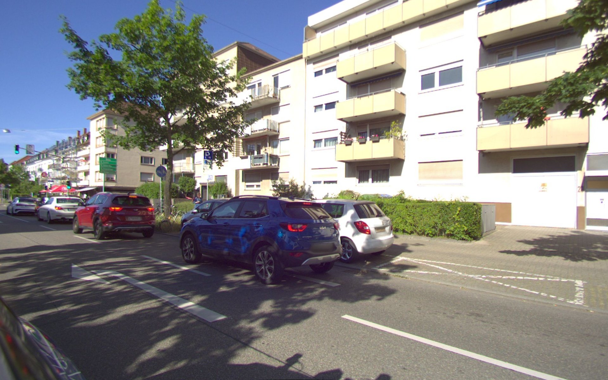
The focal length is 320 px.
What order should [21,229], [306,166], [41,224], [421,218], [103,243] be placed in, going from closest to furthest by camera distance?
[103,243]
[421,218]
[21,229]
[41,224]
[306,166]

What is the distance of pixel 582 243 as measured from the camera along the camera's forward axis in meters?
10.0

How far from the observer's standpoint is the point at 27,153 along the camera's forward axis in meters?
30.6

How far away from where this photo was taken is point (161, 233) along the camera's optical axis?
44.2ft

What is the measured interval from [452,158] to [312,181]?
33.2 feet

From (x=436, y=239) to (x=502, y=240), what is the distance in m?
2.13

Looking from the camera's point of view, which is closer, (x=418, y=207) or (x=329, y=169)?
(x=418, y=207)

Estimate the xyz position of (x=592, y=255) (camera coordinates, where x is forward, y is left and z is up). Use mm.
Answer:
(8134, -7549, -1657)

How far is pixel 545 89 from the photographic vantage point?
4.97 meters

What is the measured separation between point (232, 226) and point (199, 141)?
1195cm

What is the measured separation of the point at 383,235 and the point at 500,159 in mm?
11941

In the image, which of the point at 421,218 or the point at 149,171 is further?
the point at 149,171

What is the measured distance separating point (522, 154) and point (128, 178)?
178ft

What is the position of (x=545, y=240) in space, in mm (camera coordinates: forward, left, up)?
(10527, -8187, -1682)

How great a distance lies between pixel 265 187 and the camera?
2753 cm

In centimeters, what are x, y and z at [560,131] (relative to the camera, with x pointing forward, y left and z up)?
(1330, -1098, 233)

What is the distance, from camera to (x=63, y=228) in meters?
14.8

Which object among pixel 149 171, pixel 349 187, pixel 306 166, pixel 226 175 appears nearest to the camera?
pixel 349 187

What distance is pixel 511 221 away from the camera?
1568cm

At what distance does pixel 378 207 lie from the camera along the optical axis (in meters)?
8.19

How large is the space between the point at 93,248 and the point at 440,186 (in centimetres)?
1658

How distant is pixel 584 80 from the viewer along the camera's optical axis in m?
4.62

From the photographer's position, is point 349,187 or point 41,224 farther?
point 349,187
